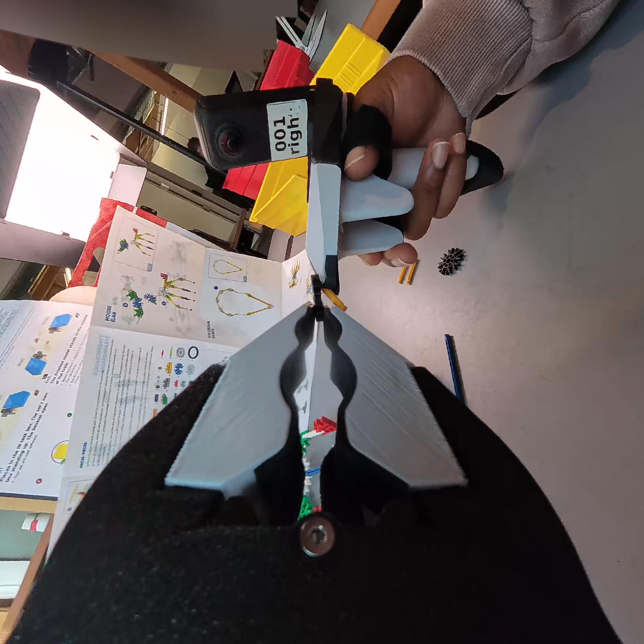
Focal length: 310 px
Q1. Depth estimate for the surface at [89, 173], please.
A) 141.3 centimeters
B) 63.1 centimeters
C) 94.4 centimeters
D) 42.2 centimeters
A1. B

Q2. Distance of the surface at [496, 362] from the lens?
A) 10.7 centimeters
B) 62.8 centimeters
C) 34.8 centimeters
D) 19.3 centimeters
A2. D

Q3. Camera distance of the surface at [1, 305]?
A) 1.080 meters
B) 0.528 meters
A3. B

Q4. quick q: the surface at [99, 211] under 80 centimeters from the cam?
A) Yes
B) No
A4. A

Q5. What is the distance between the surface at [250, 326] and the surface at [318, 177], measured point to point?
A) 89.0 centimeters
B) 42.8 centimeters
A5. B

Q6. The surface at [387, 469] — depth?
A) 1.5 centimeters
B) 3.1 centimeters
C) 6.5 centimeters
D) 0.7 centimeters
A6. C

